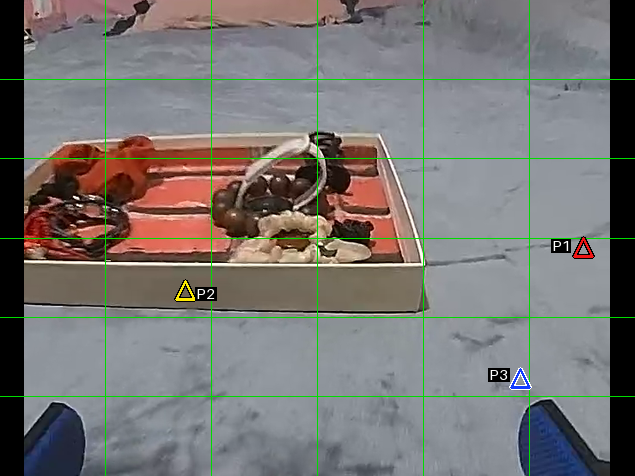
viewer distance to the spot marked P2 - 31.0 centimetres
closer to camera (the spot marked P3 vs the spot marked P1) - the spot marked P3
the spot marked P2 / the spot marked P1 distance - 30.0 centimetres
